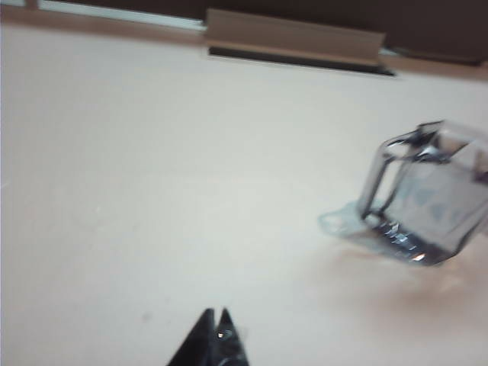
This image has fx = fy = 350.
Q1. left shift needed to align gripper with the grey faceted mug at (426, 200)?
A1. No.

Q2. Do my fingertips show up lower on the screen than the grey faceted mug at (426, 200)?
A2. Yes.

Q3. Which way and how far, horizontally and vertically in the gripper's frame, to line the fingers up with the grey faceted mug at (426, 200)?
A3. 13.9 centimetres to the right, 5.7 centimetres down.

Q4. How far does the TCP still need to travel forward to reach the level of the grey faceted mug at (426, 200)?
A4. Approximately 15.7 centimetres.

